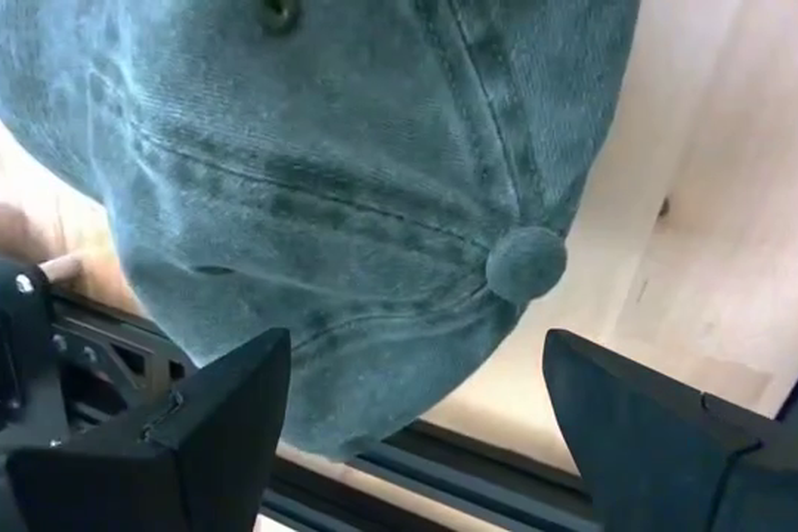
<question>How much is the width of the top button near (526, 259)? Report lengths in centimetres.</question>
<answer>1.6 cm</answer>
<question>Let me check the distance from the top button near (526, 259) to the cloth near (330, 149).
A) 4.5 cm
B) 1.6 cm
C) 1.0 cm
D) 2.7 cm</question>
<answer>A) 4.5 cm</answer>
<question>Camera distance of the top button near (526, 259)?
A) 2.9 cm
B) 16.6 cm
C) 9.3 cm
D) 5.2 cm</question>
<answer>C) 9.3 cm</answer>
